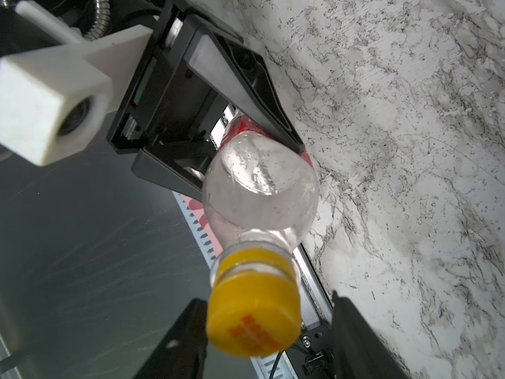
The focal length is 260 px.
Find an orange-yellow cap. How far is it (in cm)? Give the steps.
Position in the image: (253, 323)
Endpoints: (208, 302), (299, 302)
Size in the image = 299 - 208 = 91 px
True size: about 2.8 cm
Distance from the camera = focal length * true size / size in the image = 260 * 2.8 / 91 = 8.0 cm
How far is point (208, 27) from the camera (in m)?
0.134
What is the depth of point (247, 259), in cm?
8.6
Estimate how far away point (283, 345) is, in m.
0.080
